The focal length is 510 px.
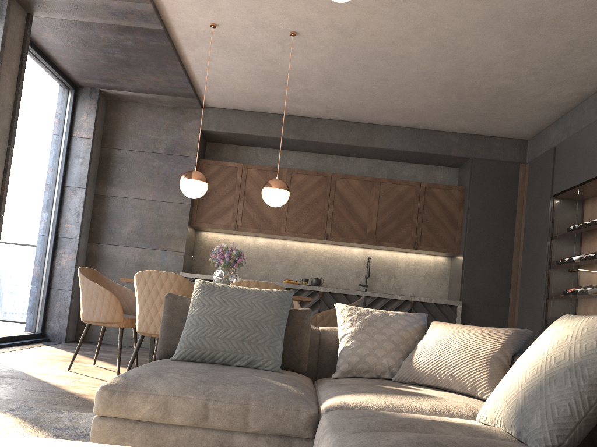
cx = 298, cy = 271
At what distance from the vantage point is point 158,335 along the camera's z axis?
11.6 feet

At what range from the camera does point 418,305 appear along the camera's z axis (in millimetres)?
6184

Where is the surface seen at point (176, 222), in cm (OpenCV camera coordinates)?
(-150, -59, 632)

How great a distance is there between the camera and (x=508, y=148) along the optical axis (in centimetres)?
640

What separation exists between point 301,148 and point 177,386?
5244mm

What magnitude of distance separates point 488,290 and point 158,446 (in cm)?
521

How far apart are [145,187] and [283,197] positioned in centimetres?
273

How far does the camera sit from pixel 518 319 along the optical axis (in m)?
6.13

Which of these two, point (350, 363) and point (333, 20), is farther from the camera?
point (333, 20)

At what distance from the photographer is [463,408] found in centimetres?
201

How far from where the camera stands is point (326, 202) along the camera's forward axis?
6.49m

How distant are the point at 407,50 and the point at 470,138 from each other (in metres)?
2.19

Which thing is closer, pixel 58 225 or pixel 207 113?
pixel 58 225

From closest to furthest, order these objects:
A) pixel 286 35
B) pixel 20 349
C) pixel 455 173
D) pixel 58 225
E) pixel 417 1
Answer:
pixel 417 1
pixel 286 35
pixel 20 349
pixel 58 225
pixel 455 173

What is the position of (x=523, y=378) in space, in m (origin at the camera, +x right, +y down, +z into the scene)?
(0.67, 0.32, 1.53)

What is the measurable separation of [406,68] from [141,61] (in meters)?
2.67

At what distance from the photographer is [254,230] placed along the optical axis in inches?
254

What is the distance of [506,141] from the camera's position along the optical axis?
6.41 metres

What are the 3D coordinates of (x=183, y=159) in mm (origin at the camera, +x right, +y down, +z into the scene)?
(-1426, -1383, 6378)

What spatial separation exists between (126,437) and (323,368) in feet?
3.76

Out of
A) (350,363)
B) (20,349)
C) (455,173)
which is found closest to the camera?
(350,363)

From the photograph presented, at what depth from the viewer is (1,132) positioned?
433cm

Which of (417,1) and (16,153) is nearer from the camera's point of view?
(417,1)
